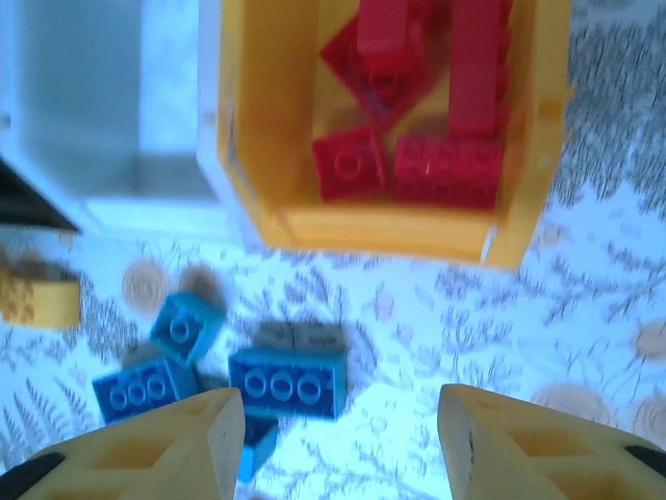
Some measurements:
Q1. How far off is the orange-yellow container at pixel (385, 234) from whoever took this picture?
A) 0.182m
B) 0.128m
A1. A) 0.182m

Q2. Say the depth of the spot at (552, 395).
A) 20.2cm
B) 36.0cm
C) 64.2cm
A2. A) 20.2cm

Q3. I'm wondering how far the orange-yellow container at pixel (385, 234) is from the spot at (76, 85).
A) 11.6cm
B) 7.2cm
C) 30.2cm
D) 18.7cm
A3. D) 18.7cm

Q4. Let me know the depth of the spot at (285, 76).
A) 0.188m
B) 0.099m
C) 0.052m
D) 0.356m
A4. A) 0.188m

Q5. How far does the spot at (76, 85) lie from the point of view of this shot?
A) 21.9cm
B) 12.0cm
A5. A) 21.9cm

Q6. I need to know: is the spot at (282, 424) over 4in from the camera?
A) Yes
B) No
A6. A) Yes

